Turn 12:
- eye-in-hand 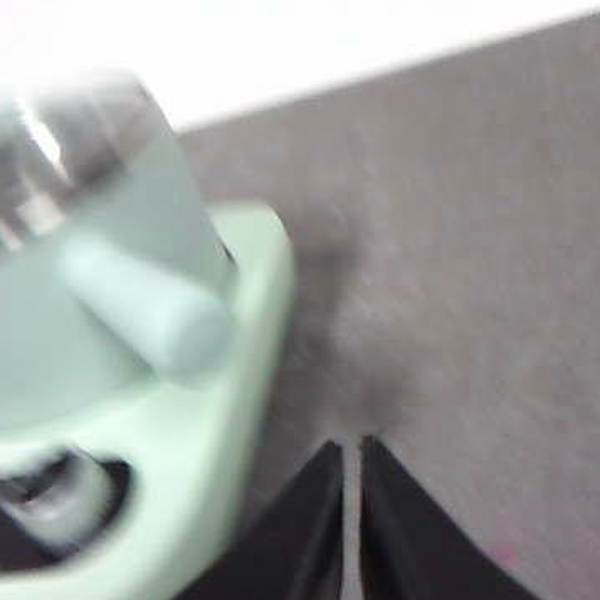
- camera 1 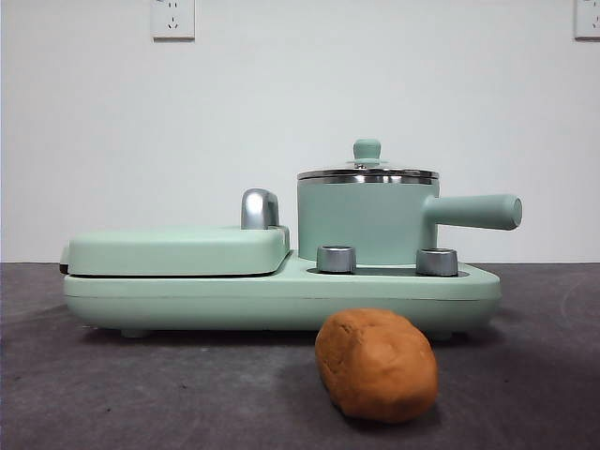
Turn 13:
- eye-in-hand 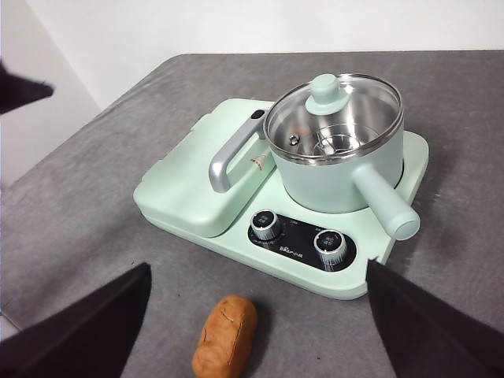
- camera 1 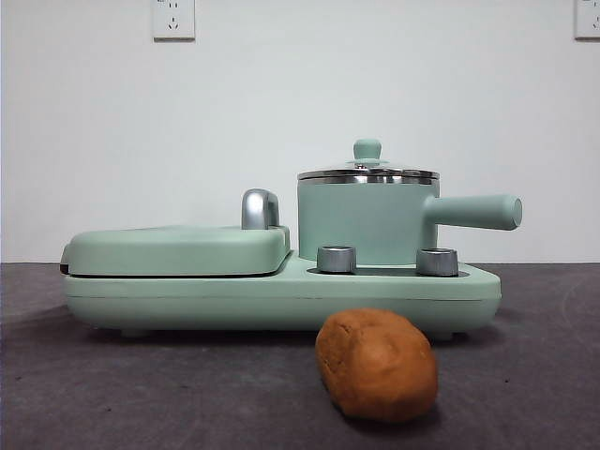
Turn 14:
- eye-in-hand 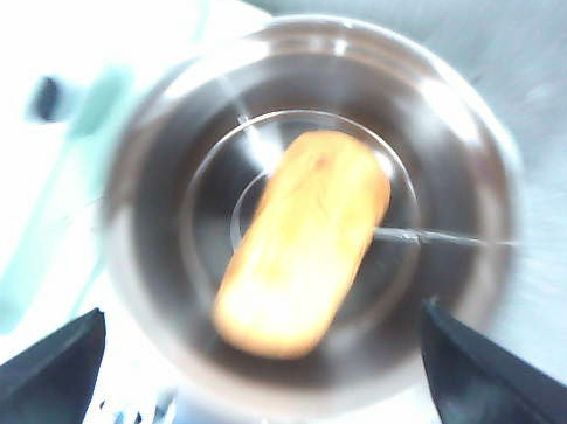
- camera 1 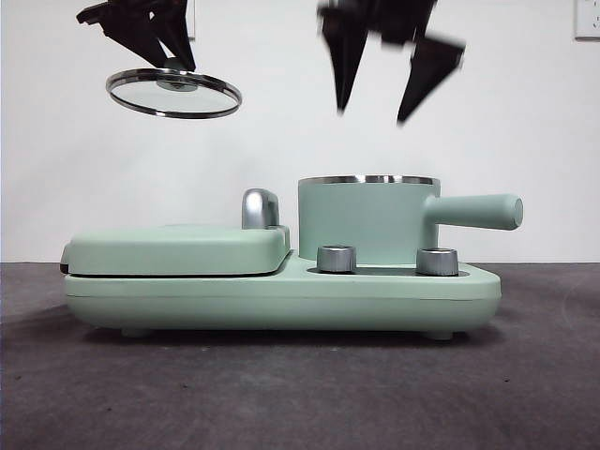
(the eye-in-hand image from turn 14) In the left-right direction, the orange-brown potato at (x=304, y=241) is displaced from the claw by 1.5 cm to the right.
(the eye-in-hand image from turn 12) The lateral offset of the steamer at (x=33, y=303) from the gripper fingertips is 12.2 cm to the left.
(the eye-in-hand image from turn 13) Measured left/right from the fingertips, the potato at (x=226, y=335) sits 3.3 cm to the left.
